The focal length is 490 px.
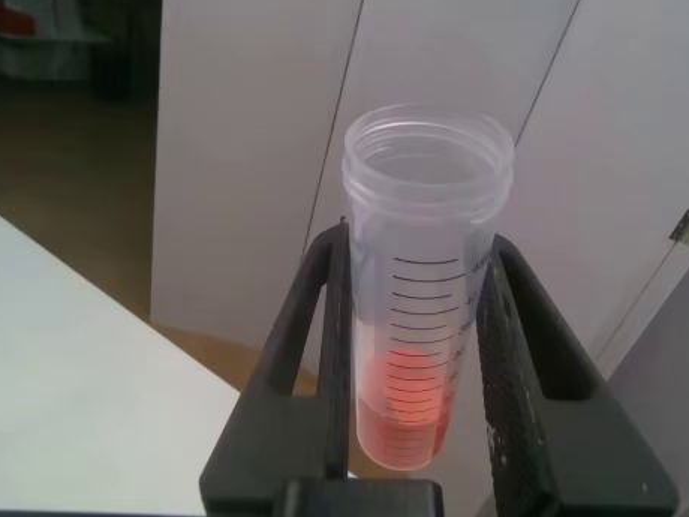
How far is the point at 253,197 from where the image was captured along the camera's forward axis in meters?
1.25

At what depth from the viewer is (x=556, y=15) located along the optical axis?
81.1 centimetres

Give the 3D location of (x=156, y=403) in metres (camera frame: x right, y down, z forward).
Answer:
(-0.147, 0.114, 0.387)

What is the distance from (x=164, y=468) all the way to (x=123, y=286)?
141.5cm

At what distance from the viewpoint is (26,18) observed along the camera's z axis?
2.57 metres

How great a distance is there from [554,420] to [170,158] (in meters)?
1.28

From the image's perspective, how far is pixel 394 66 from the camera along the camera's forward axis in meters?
0.98

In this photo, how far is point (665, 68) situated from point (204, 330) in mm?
1316

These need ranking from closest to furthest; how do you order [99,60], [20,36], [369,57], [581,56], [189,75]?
[581,56] < [369,57] < [189,75] < [20,36] < [99,60]

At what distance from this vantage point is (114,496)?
324 mm

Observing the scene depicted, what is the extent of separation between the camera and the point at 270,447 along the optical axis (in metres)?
0.07

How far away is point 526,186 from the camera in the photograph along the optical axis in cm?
88.1

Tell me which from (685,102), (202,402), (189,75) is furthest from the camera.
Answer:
(189,75)

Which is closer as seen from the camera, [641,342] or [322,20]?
[641,342]

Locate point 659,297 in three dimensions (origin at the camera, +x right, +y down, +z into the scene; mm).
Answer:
(426, 52, 628)

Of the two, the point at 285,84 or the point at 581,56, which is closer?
the point at 581,56

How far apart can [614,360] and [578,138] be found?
0.35m

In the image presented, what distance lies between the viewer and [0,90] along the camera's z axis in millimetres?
2634

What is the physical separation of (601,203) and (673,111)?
0.15m

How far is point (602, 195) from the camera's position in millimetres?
711

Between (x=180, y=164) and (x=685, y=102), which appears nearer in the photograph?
(x=685, y=102)

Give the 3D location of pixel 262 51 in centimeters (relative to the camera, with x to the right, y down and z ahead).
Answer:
(-17.4, -44.5, 106.3)

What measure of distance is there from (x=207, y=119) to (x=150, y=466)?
0.97 meters
